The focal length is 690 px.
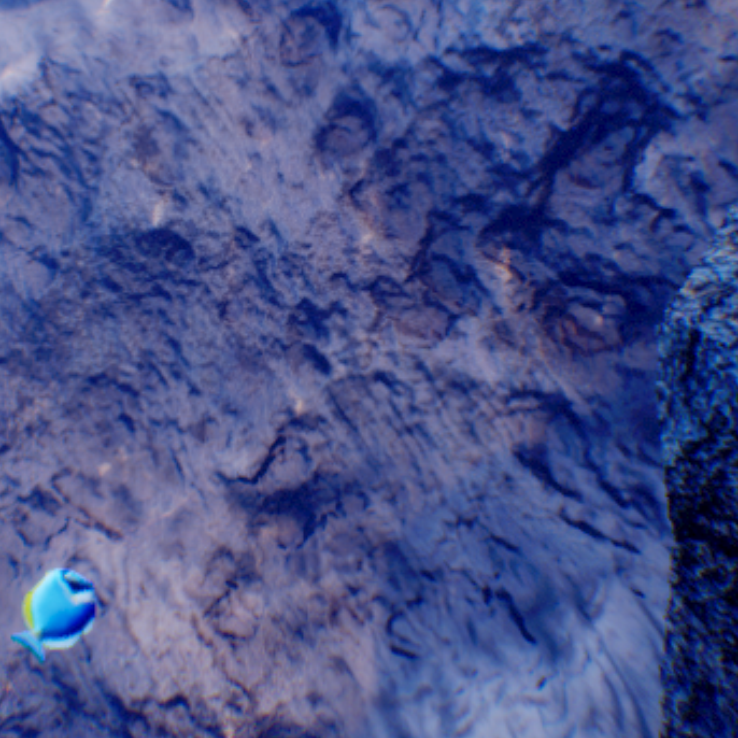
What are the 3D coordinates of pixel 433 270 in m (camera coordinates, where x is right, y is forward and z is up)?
(0.43, 4.85, 0.71)

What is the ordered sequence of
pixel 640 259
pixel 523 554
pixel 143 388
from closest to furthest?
pixel 640 259 → pixel 523 554 → pixel 143 388

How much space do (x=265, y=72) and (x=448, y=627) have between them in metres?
4.02

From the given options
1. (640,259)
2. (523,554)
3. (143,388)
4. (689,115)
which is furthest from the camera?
(143,388)

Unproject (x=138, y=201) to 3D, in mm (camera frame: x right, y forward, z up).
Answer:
(-1699, 4770, 1239)

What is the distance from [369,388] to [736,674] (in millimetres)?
2948

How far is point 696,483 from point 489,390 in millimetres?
2550

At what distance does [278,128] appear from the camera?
15.9 feet

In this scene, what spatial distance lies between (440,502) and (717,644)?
8.53 ft

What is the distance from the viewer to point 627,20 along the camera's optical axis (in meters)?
4.03

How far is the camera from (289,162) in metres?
4.80

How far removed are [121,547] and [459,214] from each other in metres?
3.19

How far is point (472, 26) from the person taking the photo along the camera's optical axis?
14.2ft

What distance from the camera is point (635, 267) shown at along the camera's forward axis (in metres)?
4.38

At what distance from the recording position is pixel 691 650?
7.49 feet

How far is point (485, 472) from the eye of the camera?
4.66 metres

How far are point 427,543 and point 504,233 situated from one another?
209cm

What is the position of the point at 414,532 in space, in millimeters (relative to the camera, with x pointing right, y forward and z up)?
(257, 4835, -1026)

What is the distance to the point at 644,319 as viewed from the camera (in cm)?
445

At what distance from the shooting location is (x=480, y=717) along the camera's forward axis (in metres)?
4.38

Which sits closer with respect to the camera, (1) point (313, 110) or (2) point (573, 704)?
(2) point (573, 704)

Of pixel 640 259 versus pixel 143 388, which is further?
pixel 143 388

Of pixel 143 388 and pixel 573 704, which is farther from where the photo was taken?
pixel 143 388
